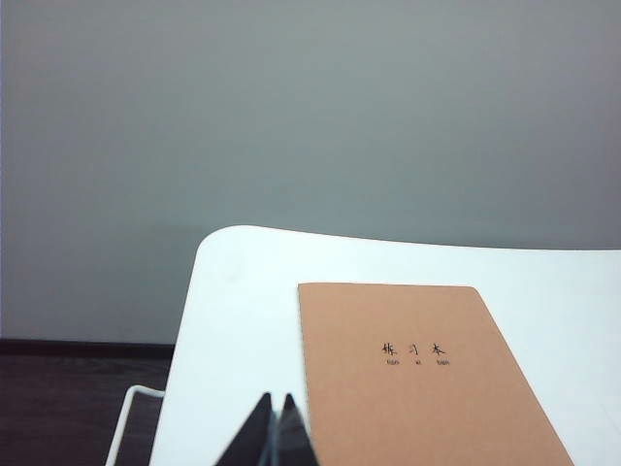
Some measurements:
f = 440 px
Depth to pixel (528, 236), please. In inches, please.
37.9in.
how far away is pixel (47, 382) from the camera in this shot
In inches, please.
42.6in.
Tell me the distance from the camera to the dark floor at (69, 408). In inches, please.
40.9in.
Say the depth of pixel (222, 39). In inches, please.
27.1in.
